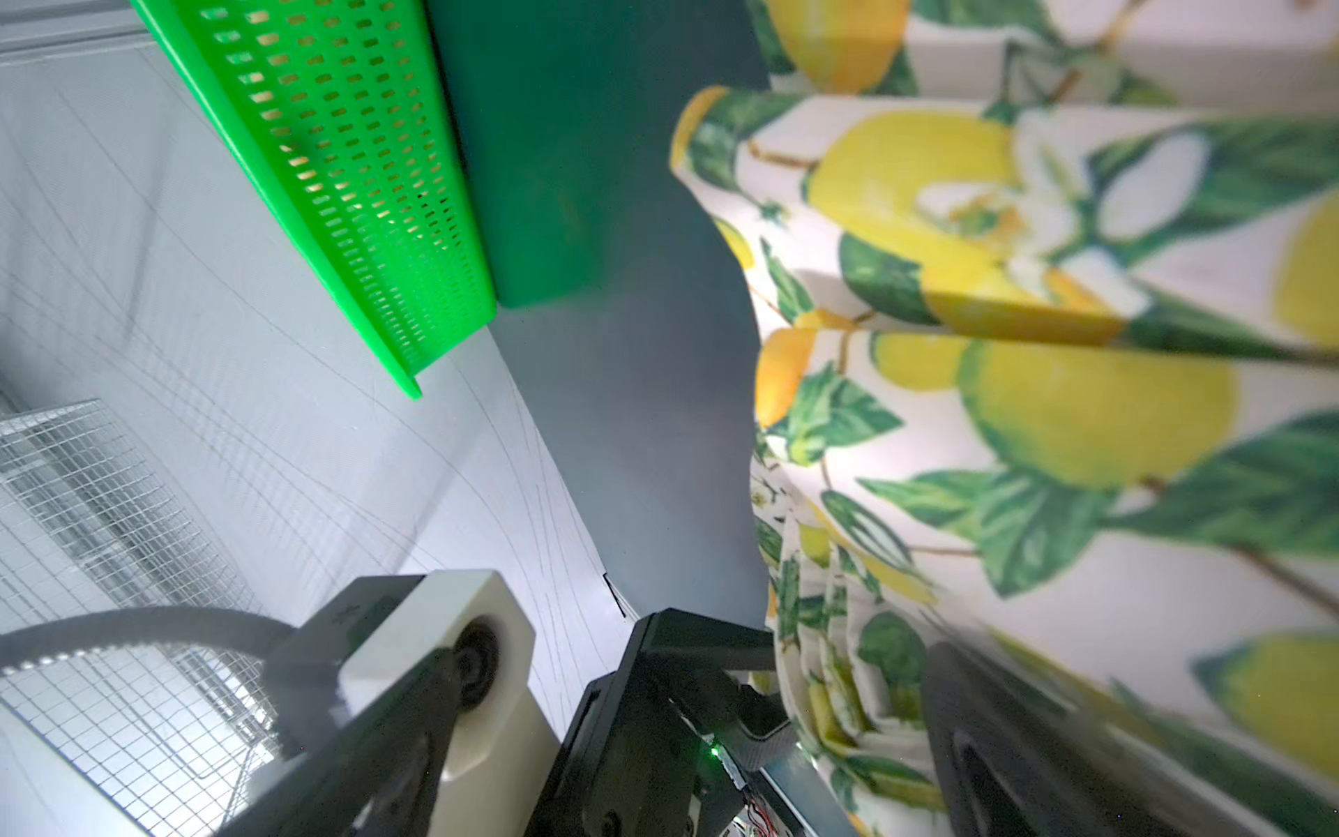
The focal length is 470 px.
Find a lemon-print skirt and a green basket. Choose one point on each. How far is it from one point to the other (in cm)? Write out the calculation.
Lemon-print skirt: at (1034, 248), depth ≈ 5.0 cm
Green basket: at (314, 82), depth ≈ 20.5 cm
Gap in the image plane ≈ 23.1 cm
Depth gap = 20.5 - 5.0 = 15.5 cm
Total distance = sqrt(gap in the image plane^2 + depth gap^2) = sqrt(23.1^2 + 15.5^2) = 27.8 cm
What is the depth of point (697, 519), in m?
0.248
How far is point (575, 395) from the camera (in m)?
0.346
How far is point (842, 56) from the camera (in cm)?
6.8
